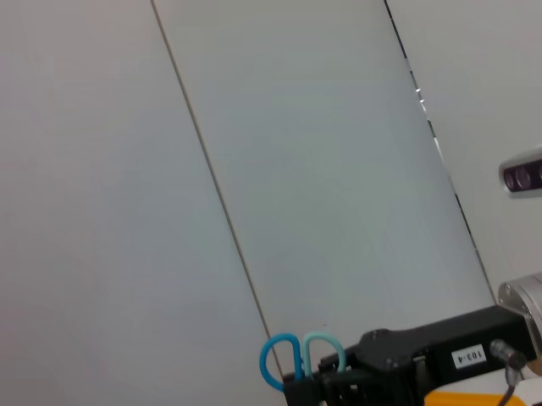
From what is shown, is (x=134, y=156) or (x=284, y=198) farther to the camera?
(x=284, y=198)

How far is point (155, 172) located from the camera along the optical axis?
0.497m

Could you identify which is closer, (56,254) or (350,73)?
(56,254)

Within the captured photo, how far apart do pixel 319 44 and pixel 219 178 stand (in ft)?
0.822

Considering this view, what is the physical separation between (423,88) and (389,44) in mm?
81

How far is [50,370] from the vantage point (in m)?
0.408

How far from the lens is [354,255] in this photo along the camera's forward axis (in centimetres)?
61.6

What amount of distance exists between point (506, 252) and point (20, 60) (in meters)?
0.631

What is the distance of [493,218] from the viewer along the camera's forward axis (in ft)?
2.353

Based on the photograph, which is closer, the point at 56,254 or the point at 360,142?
the point at 56,254

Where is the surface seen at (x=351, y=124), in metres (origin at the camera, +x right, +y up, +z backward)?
(0.111, 0.104, -0.665)

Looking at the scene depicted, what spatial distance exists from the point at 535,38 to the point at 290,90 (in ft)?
0.994

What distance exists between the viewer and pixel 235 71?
1.903 feet

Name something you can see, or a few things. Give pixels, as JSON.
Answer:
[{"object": "blue handles", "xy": [297, 359]}]

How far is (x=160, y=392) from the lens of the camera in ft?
1.478

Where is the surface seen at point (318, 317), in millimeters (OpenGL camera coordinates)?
(57, -123, -564)

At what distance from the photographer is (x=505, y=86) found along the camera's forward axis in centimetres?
66.7

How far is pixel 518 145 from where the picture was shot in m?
0.670
